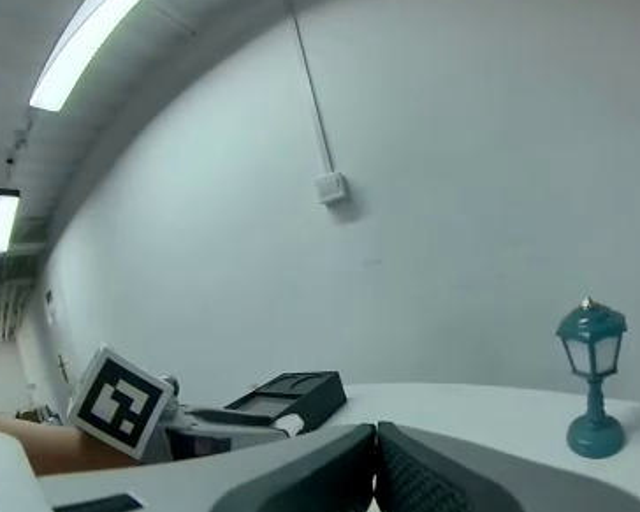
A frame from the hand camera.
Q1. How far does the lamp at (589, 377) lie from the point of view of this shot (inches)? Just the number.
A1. 6.7

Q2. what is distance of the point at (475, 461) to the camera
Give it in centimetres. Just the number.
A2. 5.7

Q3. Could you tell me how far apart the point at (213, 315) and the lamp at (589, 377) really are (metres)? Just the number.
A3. 1.256

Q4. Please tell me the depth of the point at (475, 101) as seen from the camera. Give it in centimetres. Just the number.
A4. 68.2

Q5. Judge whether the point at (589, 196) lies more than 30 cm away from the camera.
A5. Yes.

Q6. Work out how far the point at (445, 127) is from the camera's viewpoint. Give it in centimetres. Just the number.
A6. 72.5

